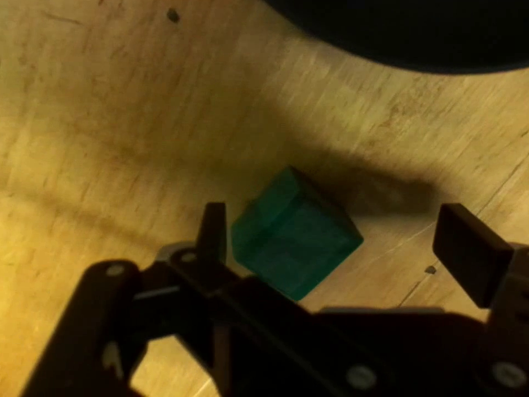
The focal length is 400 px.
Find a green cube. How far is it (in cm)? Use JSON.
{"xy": [297, 242], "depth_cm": 14.7}
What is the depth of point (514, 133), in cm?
16.8
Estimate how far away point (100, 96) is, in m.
0.154
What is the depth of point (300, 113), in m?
0.161
